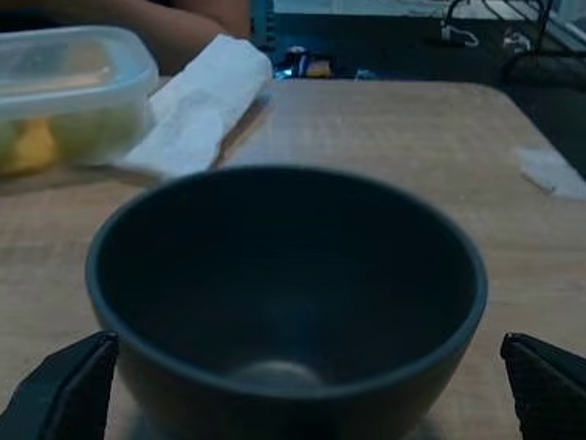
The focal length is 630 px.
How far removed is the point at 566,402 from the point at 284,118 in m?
0.341

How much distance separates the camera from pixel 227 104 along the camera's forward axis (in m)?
0.382

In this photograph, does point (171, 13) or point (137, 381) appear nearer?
point (137, 381)

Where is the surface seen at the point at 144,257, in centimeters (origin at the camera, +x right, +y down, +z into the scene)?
(-4.3, 1.1, 17.8)

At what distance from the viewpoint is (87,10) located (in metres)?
0.565

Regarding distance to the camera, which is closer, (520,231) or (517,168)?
(520,231)

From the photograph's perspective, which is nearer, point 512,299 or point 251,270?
point 251,270

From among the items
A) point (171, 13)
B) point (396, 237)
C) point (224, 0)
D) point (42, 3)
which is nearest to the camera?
point (396, 237)

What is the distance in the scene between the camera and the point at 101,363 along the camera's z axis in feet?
0.309

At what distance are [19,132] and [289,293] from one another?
0.190 meters

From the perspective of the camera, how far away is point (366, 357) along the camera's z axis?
18.7 cm

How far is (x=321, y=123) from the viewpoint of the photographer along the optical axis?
40.9 cm

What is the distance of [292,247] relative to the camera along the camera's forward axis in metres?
0.204

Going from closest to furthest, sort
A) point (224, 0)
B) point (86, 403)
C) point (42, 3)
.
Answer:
point (86, 403)
point (42, 3)
point (224, 0)

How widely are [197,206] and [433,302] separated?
7.6 cm

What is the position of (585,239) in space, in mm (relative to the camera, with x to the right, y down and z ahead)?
(138, 10, 305)

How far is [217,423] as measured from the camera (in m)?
0.127

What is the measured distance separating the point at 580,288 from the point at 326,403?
0.192 meters

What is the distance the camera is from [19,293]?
0.247 meters

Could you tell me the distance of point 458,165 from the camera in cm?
36.7

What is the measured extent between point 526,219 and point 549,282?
2.07 inches

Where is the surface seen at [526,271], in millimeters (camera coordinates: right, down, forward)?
(102, 23, 279)
